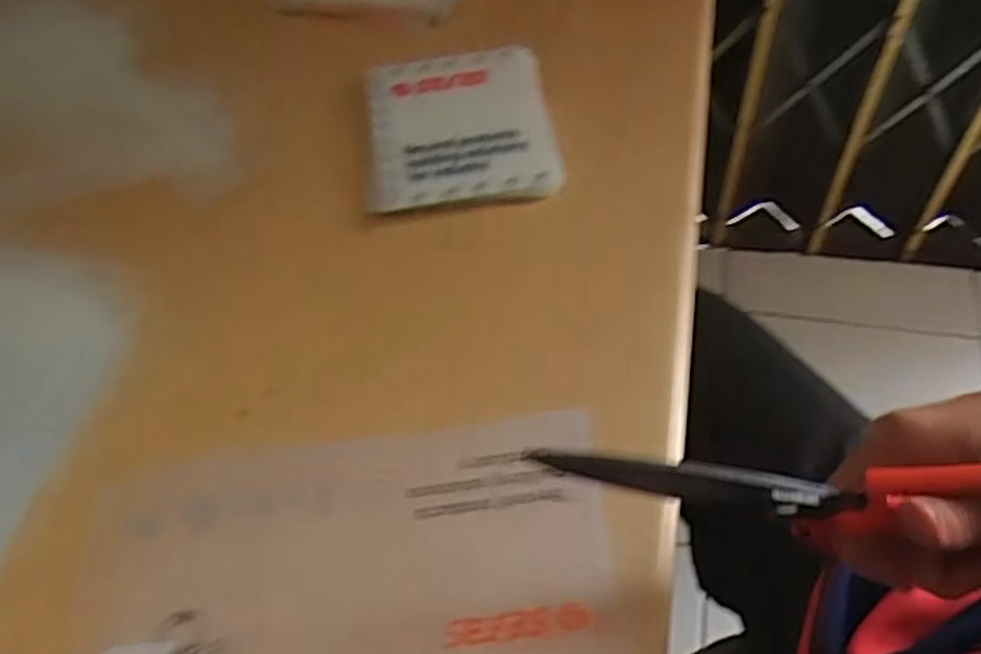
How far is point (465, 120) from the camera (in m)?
0.431
